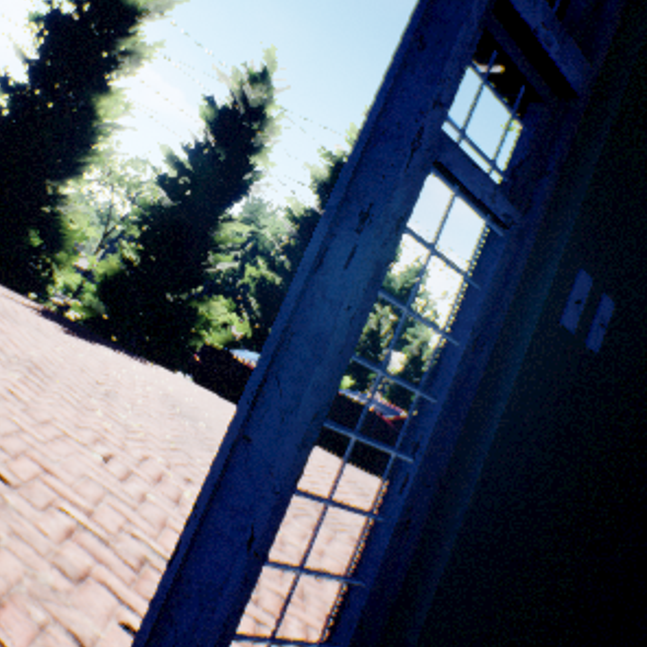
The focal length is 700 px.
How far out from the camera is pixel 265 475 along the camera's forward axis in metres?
1.57

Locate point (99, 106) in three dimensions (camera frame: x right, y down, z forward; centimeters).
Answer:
(-581, -562, 1692)

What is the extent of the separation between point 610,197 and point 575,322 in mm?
395

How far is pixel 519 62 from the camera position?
6.62ft

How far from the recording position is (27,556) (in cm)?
303

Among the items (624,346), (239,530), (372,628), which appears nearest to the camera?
(239,530)

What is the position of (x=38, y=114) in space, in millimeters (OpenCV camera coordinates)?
(-6989, -5087, 15830)

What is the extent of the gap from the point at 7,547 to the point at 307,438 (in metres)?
2.01

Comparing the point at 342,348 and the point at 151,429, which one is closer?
the point at 342,348

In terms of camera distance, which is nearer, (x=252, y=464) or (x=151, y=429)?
(x=252, y=464)

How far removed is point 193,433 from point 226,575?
6018mm

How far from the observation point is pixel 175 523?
450cm

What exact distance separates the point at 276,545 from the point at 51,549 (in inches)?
87.6

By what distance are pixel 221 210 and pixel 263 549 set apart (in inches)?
797

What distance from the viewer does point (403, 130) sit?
65.1 inches

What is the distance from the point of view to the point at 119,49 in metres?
17.5

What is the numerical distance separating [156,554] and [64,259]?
48.5ft

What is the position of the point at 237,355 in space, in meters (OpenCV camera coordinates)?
(-2.08, 0.68, 16.55)

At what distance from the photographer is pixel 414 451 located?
2067 mm

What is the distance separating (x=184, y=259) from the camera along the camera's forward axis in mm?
19861

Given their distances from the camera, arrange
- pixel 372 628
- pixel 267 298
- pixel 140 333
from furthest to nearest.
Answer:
pixel 267 298, pixel 140 333, pixel 372 628

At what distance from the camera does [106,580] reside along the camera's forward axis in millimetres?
3221

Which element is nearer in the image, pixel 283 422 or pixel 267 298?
pixel 283 422
